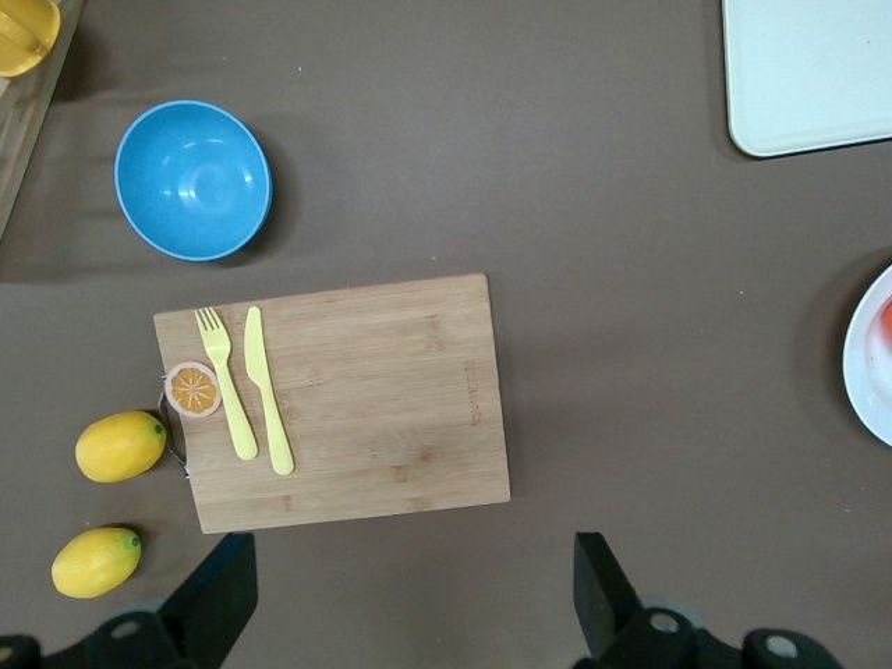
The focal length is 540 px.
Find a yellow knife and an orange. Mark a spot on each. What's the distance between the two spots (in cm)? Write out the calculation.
Yellow knife: at (255, 349), depth ~ 53.2 cm
Orange: at (190, 383), depth ~ 53.7 cm
Offset in the image plane ~ 7.6 cm
Depth offset = 53.7 - 53.2 = 0.5 cm
Distance = sqrt(offset in the image plane**2 + depth offset**2) = sqrt(7.6**2 + 0.5**2) = 7.6 cm
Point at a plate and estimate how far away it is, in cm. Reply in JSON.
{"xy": [869, 347], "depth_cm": 53.2}
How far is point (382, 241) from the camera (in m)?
0.527
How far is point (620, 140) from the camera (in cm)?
50.9
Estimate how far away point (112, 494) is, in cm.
57.7
